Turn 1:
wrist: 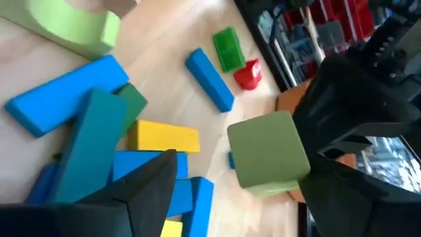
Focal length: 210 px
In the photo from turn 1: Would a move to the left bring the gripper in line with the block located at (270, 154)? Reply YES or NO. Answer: NO.
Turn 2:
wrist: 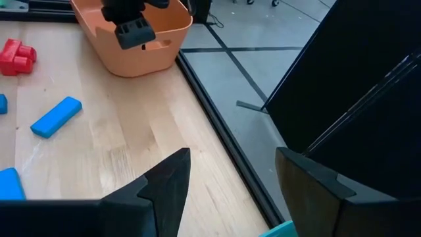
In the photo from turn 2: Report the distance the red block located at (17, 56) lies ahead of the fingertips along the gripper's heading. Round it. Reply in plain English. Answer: Looks like 28 cm.
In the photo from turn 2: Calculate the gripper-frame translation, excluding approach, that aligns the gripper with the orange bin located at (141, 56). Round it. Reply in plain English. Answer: That's 14 cm left and 3 cm up.
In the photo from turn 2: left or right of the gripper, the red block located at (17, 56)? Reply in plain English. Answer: Left, that's it.
